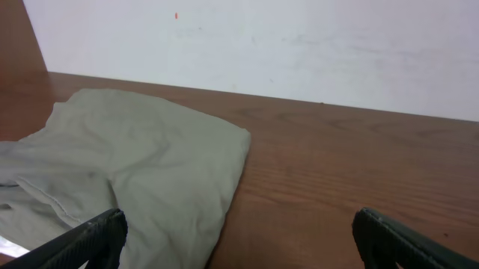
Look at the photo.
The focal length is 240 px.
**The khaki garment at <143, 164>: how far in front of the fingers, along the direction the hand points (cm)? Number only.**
17.0

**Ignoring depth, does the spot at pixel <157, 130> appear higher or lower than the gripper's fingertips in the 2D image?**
higher

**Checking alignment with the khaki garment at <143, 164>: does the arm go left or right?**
left

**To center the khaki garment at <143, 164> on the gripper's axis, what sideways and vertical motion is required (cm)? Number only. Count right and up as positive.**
(-11.5, -8.5)

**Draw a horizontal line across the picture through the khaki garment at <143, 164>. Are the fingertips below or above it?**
below

